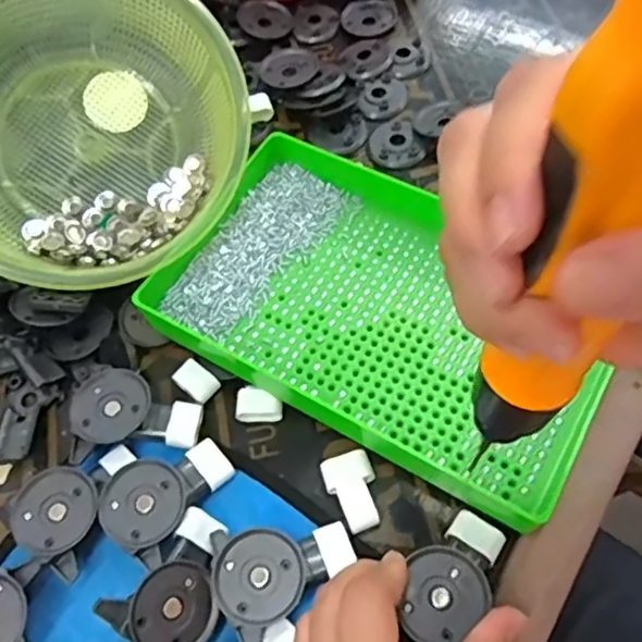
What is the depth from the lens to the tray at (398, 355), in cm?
38.7
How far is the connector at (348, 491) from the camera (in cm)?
35.1
